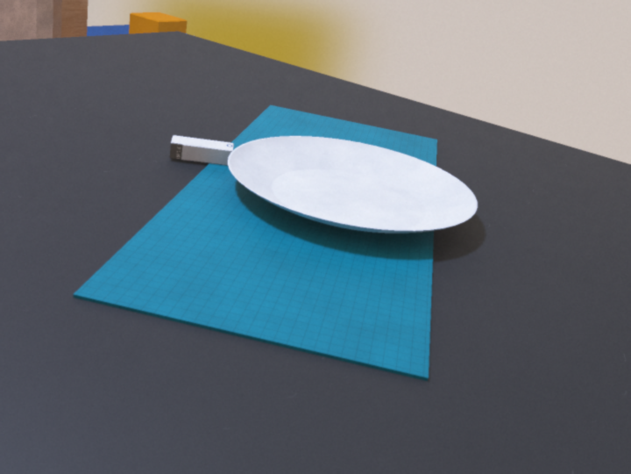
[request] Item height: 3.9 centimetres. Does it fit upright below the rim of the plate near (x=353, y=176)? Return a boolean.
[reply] False
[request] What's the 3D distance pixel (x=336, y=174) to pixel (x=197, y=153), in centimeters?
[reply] 15.7
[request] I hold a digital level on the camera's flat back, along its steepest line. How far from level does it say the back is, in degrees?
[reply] 66
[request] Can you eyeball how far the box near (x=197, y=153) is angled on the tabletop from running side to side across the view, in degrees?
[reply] 5
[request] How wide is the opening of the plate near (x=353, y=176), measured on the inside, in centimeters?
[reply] 25.6
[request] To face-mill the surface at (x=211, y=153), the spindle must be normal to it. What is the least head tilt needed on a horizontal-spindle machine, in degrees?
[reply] 2
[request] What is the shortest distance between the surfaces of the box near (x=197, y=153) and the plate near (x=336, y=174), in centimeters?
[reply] 1.1
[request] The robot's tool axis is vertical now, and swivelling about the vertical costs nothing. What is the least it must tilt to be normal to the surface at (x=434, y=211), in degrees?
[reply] 22
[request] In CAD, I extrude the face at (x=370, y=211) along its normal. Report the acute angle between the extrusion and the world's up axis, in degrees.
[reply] 0
